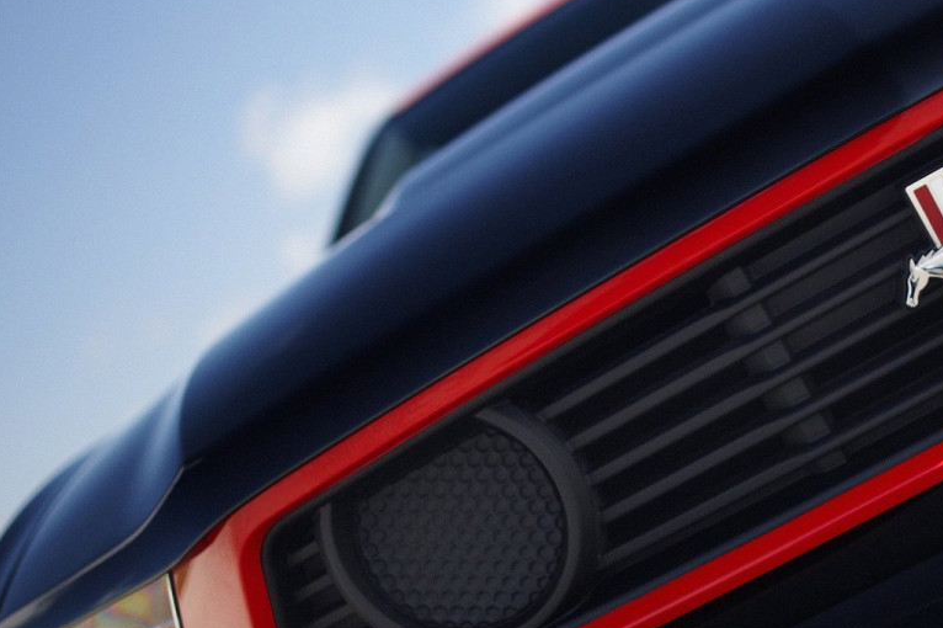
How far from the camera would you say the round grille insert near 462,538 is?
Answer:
I'd estimate 38.5 in.
